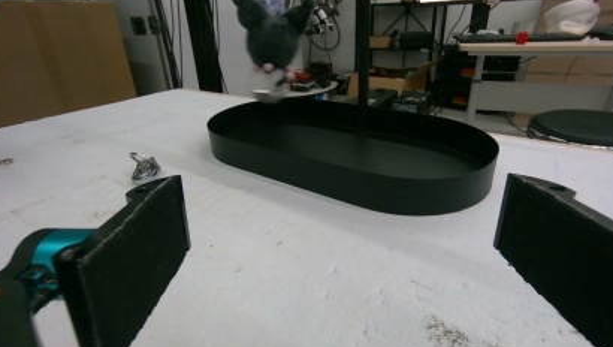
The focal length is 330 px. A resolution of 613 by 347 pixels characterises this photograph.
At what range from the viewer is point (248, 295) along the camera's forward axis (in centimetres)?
17.0

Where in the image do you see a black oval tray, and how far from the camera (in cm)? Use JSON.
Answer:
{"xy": [356, 156], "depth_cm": 32.3}

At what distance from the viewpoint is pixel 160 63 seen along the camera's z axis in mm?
2090

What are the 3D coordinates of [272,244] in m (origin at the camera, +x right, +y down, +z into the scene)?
(-0.021, 0.045, 0.207)

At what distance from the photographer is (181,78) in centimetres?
138.4

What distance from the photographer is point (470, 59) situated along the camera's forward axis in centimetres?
240.1

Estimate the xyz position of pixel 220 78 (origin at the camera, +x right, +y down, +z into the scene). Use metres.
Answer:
(-0.400, -0.442, 1.510)

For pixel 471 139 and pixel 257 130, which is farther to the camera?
pixel 257 130

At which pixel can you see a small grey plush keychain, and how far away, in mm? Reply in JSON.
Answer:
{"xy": [274, 42], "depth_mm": 346}

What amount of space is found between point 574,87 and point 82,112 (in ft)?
6.164

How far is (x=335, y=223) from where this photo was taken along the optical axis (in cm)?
22.4

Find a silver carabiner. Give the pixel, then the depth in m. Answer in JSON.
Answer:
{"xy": [144, 168], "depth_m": 0.309}

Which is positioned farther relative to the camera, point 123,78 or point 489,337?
point 123,78

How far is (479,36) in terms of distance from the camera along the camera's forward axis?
52.01 inches

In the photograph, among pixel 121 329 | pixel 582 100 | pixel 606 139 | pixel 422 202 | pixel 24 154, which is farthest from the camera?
pixel 582 100

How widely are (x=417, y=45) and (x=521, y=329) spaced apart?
2.869 m

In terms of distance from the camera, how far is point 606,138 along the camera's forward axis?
0.813m

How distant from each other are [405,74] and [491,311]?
2.655m

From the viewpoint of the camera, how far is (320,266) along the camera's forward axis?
0.186 m

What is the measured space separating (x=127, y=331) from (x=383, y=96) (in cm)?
176.8
